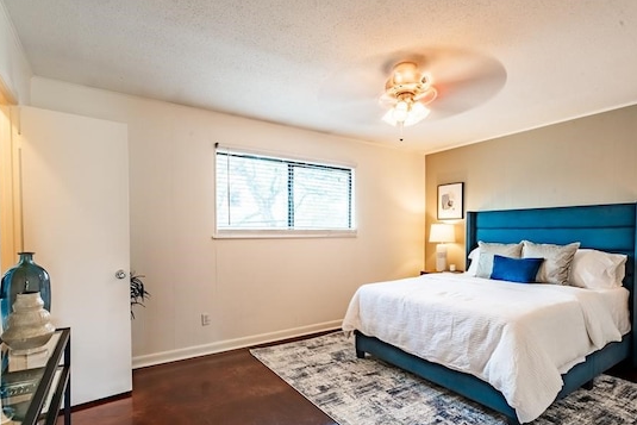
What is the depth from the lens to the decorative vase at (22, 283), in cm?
166.4
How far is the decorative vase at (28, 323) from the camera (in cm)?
147.6
